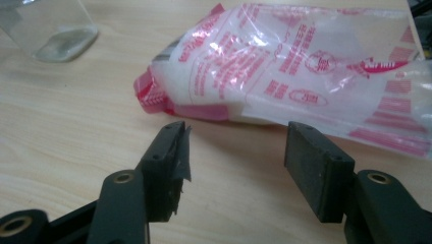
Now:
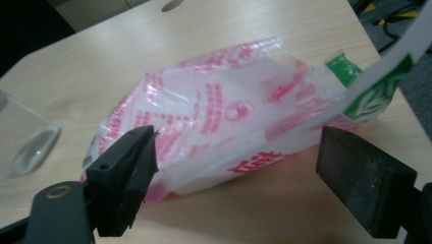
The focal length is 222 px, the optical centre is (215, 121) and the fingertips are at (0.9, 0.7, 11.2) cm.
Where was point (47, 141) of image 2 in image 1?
[85, 39]
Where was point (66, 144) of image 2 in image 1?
[105, 48]
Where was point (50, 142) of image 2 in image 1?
[88, 41]
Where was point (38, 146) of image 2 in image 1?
[76, 41]
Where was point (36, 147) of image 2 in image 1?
[73, 41]
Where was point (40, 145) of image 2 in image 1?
[78, 40]
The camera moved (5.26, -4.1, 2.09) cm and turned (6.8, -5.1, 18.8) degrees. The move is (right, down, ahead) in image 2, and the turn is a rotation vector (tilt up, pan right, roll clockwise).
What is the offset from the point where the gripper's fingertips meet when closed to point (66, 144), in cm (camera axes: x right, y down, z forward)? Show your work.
Match in image 1: (105, 48)
Lens distortion: small
With the camera's turn undone = (105, 48) rotated by (-6.8, 5.1, -18.8) degrees = (118, 111)
Disparity in x = 118 - 66 = 52 px
Pixels from centre = 118 - 215 = -97 px
Depth = (focal length * move right - pixels from centre * move ahead) / disparity = (222 * 5.26 - (-97) * 2.09) / 52 = (1167.72 - (-202.73)) / 52 = 1370.45 / 52 = 26.4 cm
Right of the camera ≈ -17.9 cm
Down from the camera ≈ 2.7 cm
Offset = (right, down, depth) - fingertips = (-17.9, 2.7, 26.4) - (0.9, 0.7, 11.2) = (-18.8, 2.0, 15.2) cm
Between the fingers? no
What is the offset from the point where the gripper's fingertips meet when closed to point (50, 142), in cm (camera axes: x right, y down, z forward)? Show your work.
Match in image 1: (88, 41)
Lens distortion: small
With the camera's turn undone = (88, 41) rotated by (-6.8, 5.1, -18.8) degrees = (102, 111)
Disparity in x = 102 - 50 = 52 px
Pixels from centre = 102 - 215 = -113 px
Depth = (focal length * move right - pixels from centre * move ahead) / disparity = (222 * 5.26 - (-113) * 2.09) / 52 = (1167.72 - (-236.17)) / 52 = 1403.89 / 52 = 27.0 cm
Right of the camera ≈ -20.3 cm
Down from the camera ≈ 2.6 cm
Offset = (right, down, depth) - fingertips = (-20.3, 2.6, 27.0) - (0.9, 0.7, 11.2) = (-21.2, 1.9, 15.8) cm
Between the fingers? no
